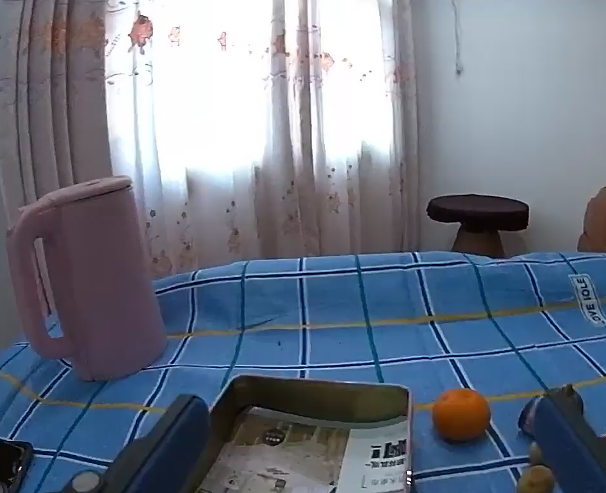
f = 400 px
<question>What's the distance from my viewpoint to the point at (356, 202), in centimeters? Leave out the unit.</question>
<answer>202.1</answer>
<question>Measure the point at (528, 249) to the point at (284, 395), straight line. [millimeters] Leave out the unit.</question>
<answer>2505</answer>
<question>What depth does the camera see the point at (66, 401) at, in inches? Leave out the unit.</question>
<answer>14.0</answer>
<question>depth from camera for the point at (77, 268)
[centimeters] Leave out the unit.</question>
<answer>37.5</answer>
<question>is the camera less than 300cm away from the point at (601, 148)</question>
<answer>Yes</answer>
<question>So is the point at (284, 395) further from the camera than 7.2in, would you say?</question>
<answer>Yes</answer>
